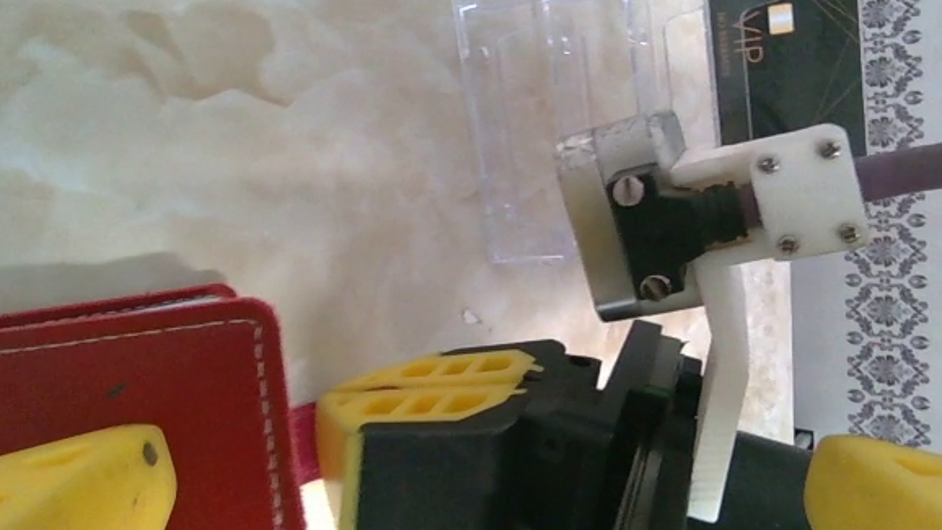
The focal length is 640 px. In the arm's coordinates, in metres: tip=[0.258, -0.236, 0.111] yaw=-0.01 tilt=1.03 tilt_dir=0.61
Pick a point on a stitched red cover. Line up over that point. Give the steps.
Stitched red cover: pixel (186, 361)
Where the gripper would land: (157, 387)
Offset right in the image ~ -0.017 m (measured parallel to the ground, though from here the point appears right of the landing spot)
Offset up in the image ~ 0.012 m
Image right, in the arm's axes = (cos(yaw), sin(yaw)) = (cos(-0.01), sin(-0.01)) = (1.000, -0.010)
Image up, in the arm's axes = (-sin(yaw), cos(yaw)) = (0.010, 1.000)
Move = offset right * image right + offset up * image up = -0.017 * (1.000, -0.010) + 0.012 * (0.010, 1.000) = (-0.017, 0.012) m
Target = tip + move = (0.258, -0.236) + (-0.017, 0.012) = (0.241, -0.224) m
Distance to move = sqrt((-0.017)**2 + 0.012**2) = 0.021 m
Already lined up (within 0.02 m)? 0.021 >= 0.02, so no
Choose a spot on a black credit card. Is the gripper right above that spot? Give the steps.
Black credit card: pixel (786, 36)
Where the gripper would land: (157, 387)
Offset right in the image ~ 0.191 m
Offset up in the image ~ 0.122 m
Image right, in the arm's axes = (cos(yaw), sin(yaw)) = (cos(-0.01), sin(-0.01)) = (1.000, -0.010)
Image up, in the arm's axes = (-sin(yaw), cos(yaw)) = (0.010, 1.000)
Move = offset right * image right + offset up * image up = 0.191 * (1.000, -0.010) + 0.122 * (0.010, 1.000) = (0.192, 0.120) m
Target = tip + move = (0.258, -0.236) + (0.192, 0.120) = (0.450, -0.116) m
Distance to move = sqrt(0.192**2 + 0.120**2) = 0.226 m
Lined up (within 0.02 m)? 0.226 >= 0.02, so no
